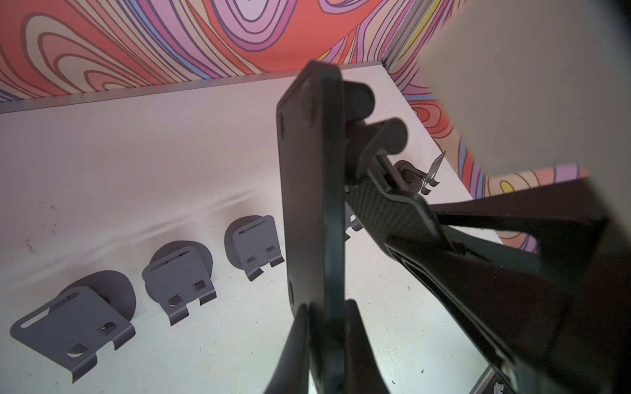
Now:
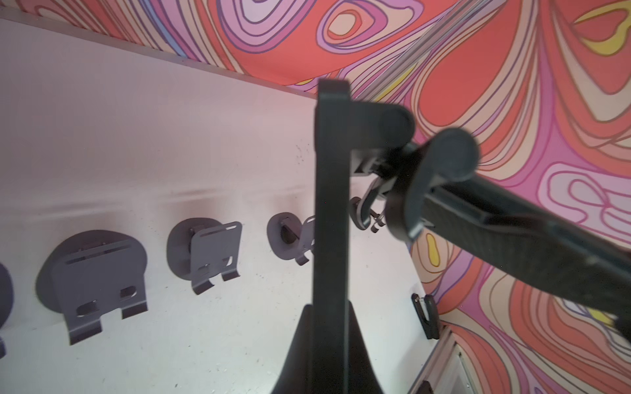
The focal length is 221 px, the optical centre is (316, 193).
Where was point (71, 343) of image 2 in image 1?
[171, 324]
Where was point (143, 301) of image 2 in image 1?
[212, 291]
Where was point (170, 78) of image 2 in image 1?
[200, 103]
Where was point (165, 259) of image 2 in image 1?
[225, 255]
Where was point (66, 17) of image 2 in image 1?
[120, 83]
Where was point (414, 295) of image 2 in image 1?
hidden
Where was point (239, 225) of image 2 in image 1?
[270, 218]
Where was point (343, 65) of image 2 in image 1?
[359, 21]
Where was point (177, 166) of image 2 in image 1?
[220, 177]
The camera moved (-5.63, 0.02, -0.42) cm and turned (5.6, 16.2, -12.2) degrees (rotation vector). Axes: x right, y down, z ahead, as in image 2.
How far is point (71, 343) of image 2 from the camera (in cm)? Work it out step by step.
Match in image 1: (171, 324)
Lens distortion: small, but non-square pixels can throw off triangulation
Depth by eye ≈ 19.9 cm
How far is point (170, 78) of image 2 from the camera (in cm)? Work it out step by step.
Match in image 1: (200, 103)
Lens distortion: small, but non-square pixels can throw off triangulation
Depth by eye ≈ 38.4 cm
